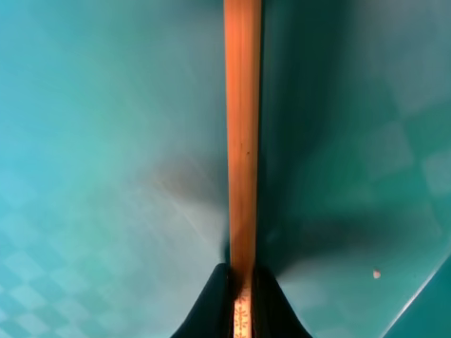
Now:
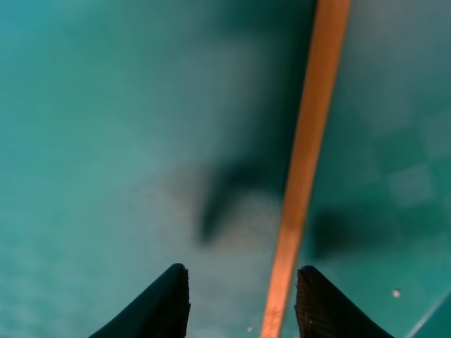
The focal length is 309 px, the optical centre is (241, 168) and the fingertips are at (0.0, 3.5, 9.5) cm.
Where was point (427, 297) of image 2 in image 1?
[413, 274]
